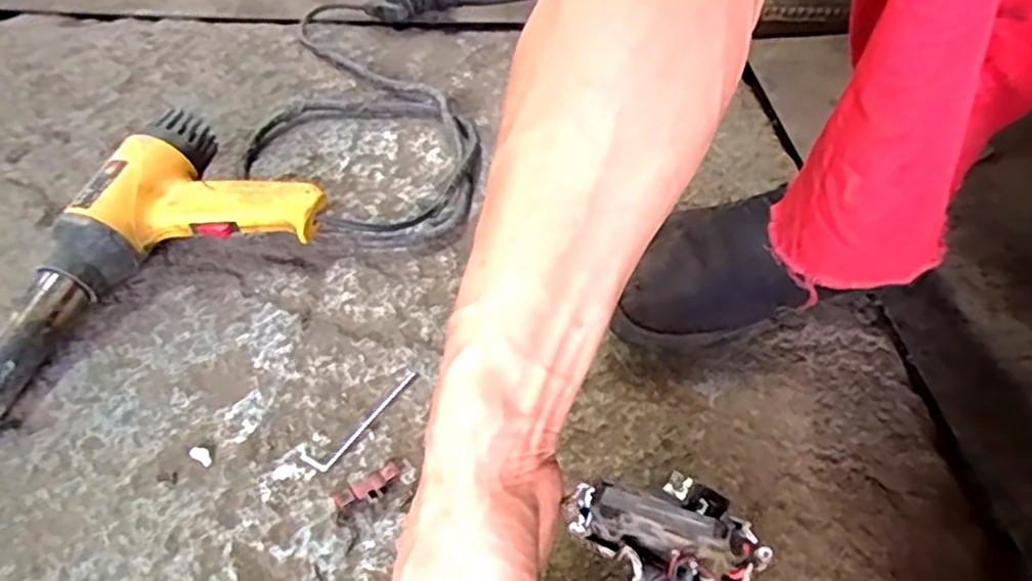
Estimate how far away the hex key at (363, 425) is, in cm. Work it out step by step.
Edges: (300, 459), (418, 375)
Real size ≈ 9.1 cm
Size in the image = √((418 − 300)² + (459 − 375)²) = 145 px
Focal length ≈ 710 px
Depth = focal length × real size ÷ size in the image = 710 × 9.1 ÷ 145 = 44.6 cm
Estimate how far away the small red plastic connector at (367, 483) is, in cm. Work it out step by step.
Edges: (335, 507), (400, 469)
Real size ≈ 4.4 cm
Size in the image = √((400 − 335)² + (507 − 469)²) = 75 px
Depth = focal length × real size ÷ size in the image = 710 × 4.4 ÷ 75 = 41.7 cm
